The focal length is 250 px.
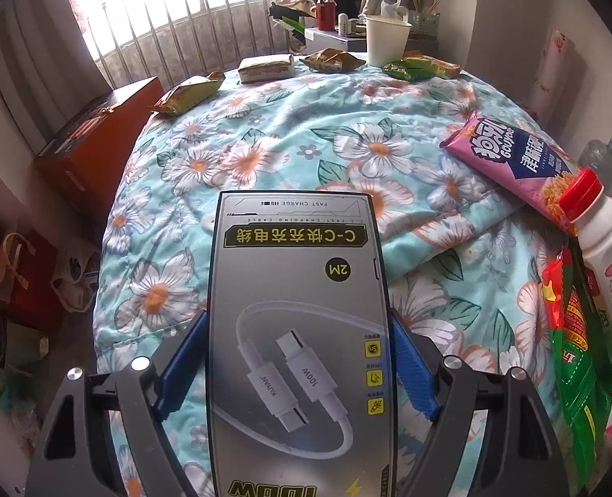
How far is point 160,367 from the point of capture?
0.069 meters

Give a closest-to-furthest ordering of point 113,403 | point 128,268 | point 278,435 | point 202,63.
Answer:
point 113,403, point 278,435, point 128,268, point 202,63

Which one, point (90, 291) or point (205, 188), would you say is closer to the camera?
point (205, 188)

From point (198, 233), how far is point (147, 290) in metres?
0.054

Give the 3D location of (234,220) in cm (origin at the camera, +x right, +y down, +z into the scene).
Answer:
(-3.5, -1.4, 12.1)

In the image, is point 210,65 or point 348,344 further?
point 210,65

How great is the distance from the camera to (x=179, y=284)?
14.7 cm

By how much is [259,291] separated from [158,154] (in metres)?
0.205

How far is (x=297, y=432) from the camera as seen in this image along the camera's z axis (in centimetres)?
8.1

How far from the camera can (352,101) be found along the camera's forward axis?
0.779 ft

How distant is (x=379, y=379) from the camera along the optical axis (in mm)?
92

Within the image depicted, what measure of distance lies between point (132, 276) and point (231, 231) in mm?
98

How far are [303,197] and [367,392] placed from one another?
0.319 ft

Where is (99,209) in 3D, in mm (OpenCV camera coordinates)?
(-695, -132, 640)

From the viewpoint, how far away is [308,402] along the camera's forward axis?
87 millimetres

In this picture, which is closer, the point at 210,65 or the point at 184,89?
the point at 184,89

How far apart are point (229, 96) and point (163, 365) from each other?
12.16 inches

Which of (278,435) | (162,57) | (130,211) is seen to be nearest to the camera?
(278,435)

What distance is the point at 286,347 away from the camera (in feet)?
0.317

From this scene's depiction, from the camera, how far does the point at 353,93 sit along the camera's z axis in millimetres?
246

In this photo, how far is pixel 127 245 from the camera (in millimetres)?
163

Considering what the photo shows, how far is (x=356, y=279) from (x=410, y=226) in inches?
2.75

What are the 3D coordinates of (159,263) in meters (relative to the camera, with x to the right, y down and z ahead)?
(-0.101, 0.011, 0.155)
